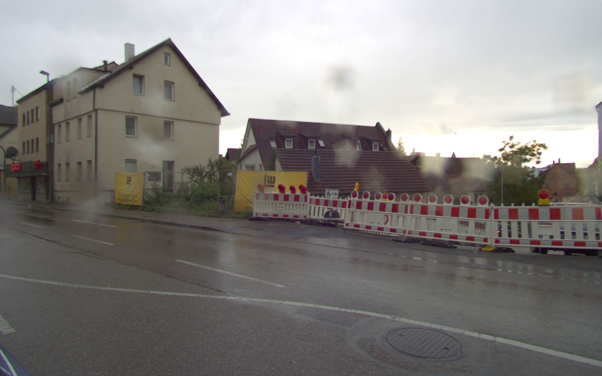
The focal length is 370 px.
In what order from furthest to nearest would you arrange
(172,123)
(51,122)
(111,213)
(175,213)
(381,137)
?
1. (381,137)
2. (51,122)
3. (172,123)
4. (111,213)
5. (175,213)

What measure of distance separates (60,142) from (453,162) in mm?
50387

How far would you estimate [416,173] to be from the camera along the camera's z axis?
28.4 m

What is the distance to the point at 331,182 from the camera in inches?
978

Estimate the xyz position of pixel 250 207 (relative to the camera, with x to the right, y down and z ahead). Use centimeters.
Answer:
(-211, 78, 1555)

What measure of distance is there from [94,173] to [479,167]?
44.2 meters

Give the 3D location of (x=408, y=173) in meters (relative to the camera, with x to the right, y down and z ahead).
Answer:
(8.18, -1.05, 28.02)

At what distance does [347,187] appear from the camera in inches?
980

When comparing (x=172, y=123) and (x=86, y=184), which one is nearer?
(x=86, y=184)

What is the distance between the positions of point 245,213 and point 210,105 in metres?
17.3

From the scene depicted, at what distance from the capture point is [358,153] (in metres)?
28.2

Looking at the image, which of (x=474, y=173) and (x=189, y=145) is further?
(x=474, y=173)

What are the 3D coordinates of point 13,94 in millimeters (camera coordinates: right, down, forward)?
(-36286, -11519, 46186)

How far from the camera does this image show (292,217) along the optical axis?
13.7 m

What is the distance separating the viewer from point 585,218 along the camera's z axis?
25.7 ft

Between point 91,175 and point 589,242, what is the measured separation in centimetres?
2564

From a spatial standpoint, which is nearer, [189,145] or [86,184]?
[86,184]

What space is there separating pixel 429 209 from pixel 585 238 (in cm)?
334

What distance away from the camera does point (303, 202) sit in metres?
13.6

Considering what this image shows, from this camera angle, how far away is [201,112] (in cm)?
2913

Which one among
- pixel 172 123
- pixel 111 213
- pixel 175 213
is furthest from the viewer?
pixel 172 123

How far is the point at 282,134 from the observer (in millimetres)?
42559

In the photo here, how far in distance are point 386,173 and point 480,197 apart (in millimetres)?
30418
